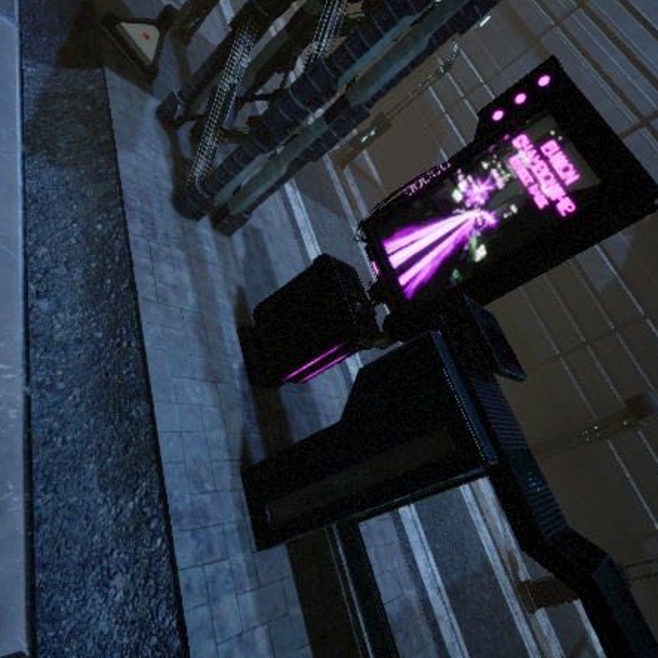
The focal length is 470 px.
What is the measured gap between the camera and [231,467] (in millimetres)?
6745

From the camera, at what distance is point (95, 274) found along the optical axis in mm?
7195

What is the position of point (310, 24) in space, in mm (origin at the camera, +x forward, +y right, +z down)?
(9037, -373, -5843)

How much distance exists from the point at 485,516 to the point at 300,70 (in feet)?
65.4

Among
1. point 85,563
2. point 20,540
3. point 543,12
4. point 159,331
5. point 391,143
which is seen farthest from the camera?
point 391,143

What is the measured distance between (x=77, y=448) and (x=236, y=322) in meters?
3.41

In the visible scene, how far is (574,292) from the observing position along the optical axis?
17083 millimetres

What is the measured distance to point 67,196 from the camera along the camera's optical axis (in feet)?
25.6

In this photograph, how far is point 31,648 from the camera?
4276 millimetres

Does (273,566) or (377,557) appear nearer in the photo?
(273,566)

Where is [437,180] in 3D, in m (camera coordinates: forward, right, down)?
(6.71, 1.52, -2.10)

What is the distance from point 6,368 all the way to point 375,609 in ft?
18.2

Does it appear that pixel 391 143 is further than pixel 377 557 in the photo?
Yes

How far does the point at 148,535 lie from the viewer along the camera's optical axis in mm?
5583

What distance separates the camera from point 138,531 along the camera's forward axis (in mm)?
5609

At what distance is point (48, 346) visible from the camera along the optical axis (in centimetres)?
643

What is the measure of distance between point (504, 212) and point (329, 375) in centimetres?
524

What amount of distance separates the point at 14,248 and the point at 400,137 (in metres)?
20.3

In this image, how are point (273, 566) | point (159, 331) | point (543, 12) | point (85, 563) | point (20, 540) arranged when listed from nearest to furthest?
point (20, 540)
point (85, 563)
point (273, 566)
point (159, 331)
point (543, 12)

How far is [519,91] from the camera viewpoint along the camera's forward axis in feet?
20.3

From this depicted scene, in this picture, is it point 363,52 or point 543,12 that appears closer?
point 363,52

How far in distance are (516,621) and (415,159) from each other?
18.4 meters

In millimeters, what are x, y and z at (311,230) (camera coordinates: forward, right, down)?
(13361, -509, -2795)
